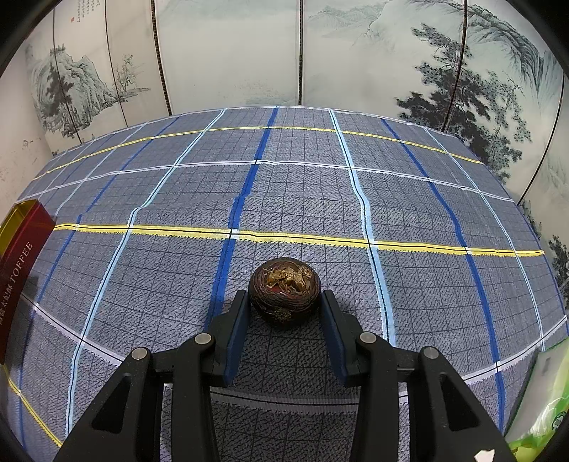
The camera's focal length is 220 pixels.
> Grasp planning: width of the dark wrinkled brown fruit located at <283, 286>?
I'd put it at 36 millimetres.
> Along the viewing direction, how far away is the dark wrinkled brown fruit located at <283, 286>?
Estimated at 107 millimetres.
